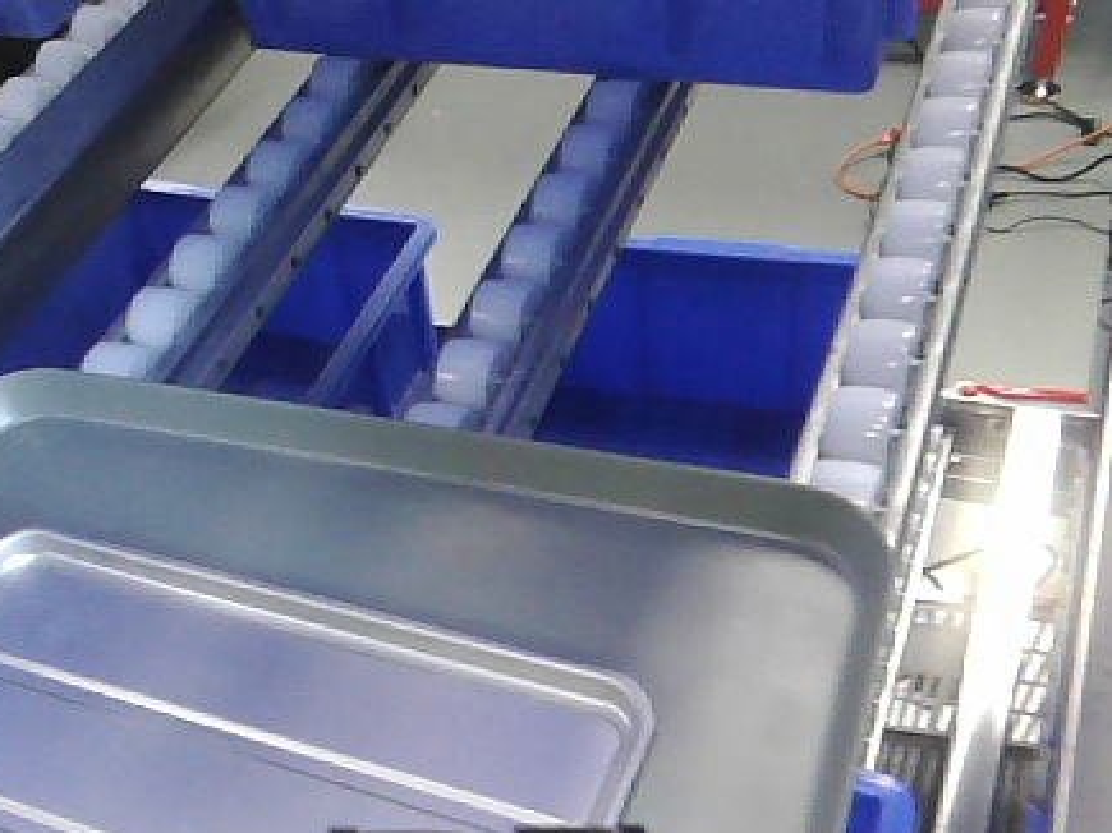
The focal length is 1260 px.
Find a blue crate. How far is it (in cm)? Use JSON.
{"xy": [806, 44], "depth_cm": 52.5}
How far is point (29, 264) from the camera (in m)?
0.54
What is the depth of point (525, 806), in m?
0.33
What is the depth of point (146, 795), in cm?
35.3
